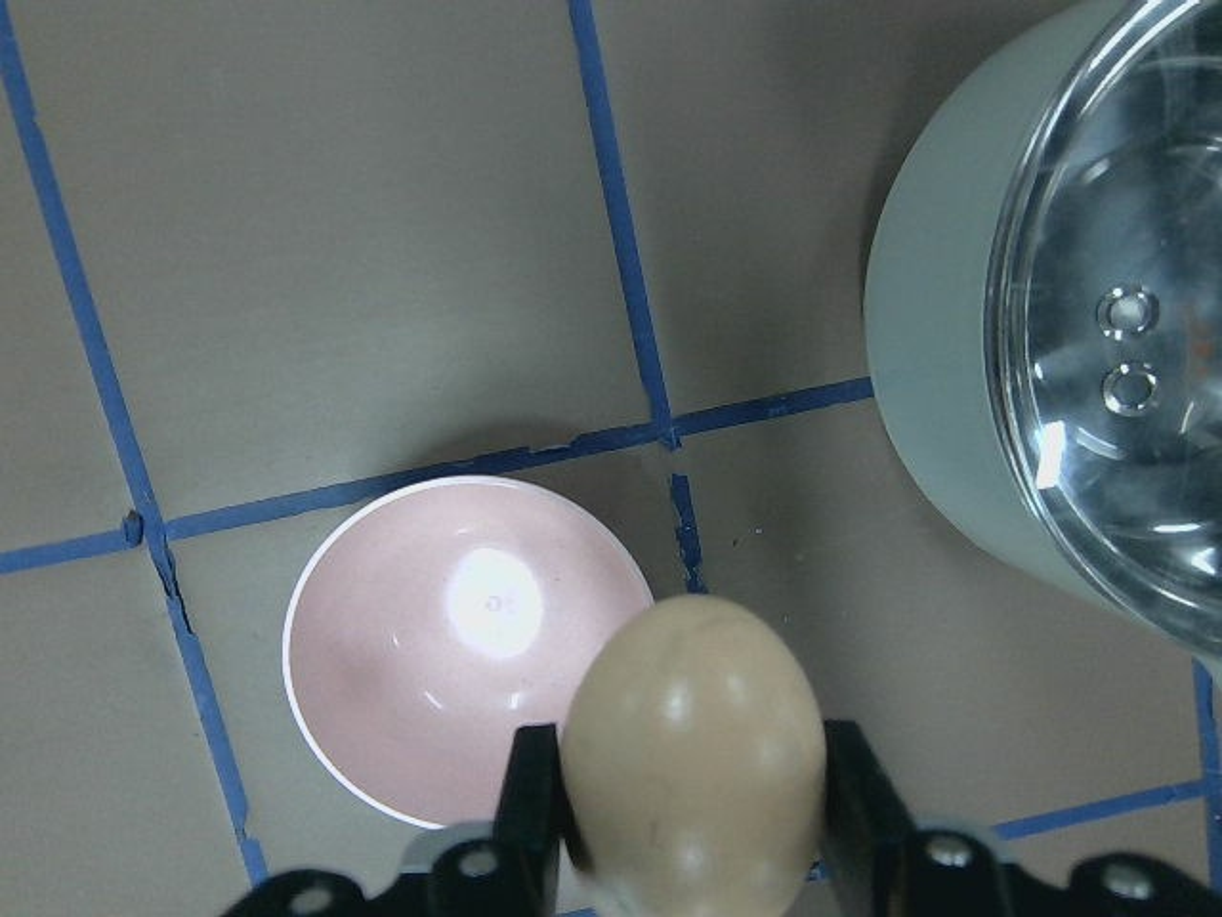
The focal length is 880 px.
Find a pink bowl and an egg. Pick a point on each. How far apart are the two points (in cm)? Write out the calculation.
Pink bowl: pixel (451, 616), depth ≈ 40.3 cm
Egg: pixel (694, 753), depth ≈ 13.4 cm
Offset in the image plane ≈ 9.2 cm
Depth offset = 40.3 - 13.4 = 26.9 cm
Total distance = √(offset in the image plane² + depth offset²) = √(9.2² + 26.9²) = 28.4 cm
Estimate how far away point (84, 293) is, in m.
0.380
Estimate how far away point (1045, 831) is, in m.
0.445
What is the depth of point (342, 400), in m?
0.393
